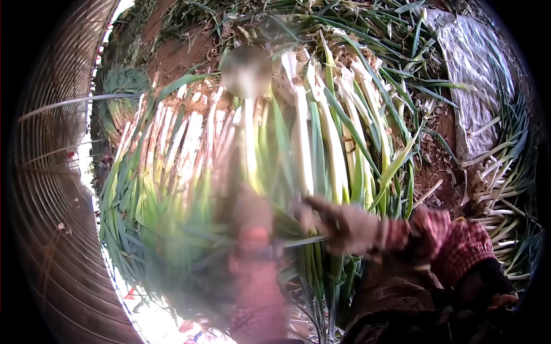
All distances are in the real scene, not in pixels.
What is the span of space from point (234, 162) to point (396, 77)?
0.89m

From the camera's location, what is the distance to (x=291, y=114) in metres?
0.45

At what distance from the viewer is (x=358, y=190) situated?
0.43m

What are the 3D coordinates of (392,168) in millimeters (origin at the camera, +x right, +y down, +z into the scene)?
(270, -35, 368)

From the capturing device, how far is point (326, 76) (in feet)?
1.44

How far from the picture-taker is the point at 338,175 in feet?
1.35

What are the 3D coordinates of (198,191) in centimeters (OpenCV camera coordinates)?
(-25.3, 2.7, 49.5)

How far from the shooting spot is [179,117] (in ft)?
1.71

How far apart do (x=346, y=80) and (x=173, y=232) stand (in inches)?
27.19

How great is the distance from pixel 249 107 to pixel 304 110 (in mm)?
153

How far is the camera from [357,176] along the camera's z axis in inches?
17.17

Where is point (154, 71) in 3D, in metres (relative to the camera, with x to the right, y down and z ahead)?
(-1.848, -1.622, 1.659)

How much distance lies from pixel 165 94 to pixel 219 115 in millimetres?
245

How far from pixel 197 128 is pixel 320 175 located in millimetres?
409

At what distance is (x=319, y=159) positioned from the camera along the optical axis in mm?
421

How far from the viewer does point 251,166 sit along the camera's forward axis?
0.42 m

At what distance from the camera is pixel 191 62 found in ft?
4.07
